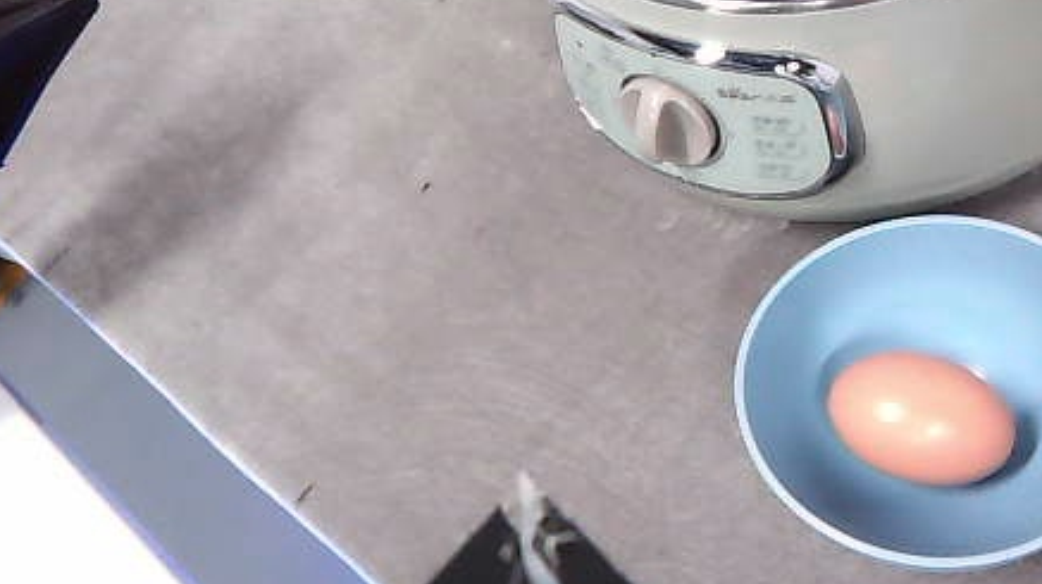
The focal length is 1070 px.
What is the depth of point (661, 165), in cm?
39.2
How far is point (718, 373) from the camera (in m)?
0.42
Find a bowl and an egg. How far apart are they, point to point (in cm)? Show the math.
Bowl: at (974, 292), depth ≈ 37.3 cm
Egg: at (916, 415), depth ≈ 34.9 cm
Offset in the image plane ≈ 5.0 cm
Depth offset = 37.3 - 34.9 = 2.4 cm
Straight-line distance = √(offset in the image plane² + depth offset²) = √(5.0² + 2.4²) = 5.5 cm
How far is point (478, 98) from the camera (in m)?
0.53
